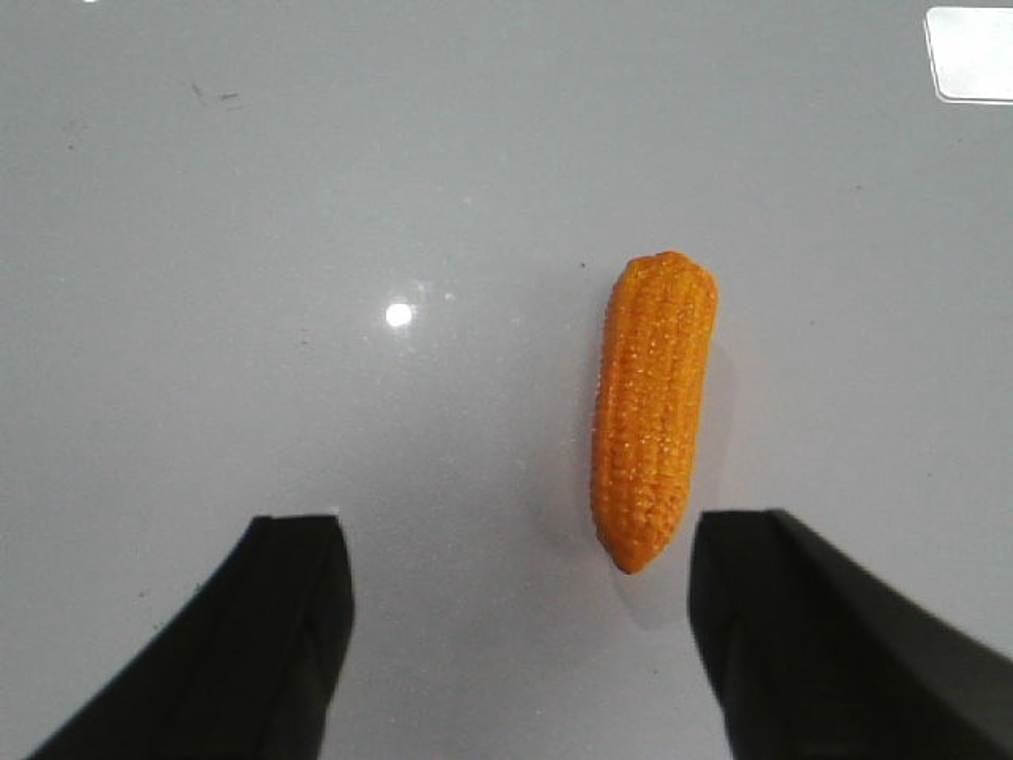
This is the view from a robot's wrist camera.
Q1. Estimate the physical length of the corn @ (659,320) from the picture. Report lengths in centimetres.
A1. 13.4 cm, roughly.

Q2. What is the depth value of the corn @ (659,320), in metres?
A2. I'd estimate 0.320 m.

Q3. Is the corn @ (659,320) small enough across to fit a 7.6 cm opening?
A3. Yes

